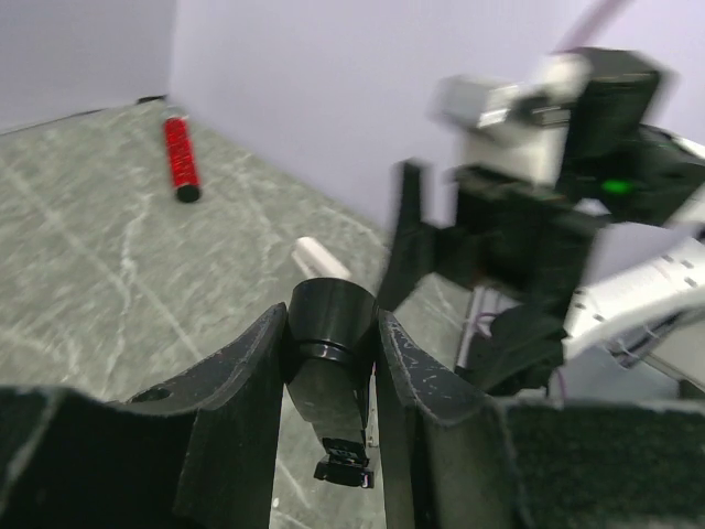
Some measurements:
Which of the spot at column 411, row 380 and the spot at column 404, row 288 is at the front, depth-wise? spot at column 411, row 380
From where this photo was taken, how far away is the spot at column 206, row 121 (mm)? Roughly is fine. 872
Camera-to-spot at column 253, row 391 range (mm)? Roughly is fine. 94
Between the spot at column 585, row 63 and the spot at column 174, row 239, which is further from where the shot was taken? spot at column 174, row 239
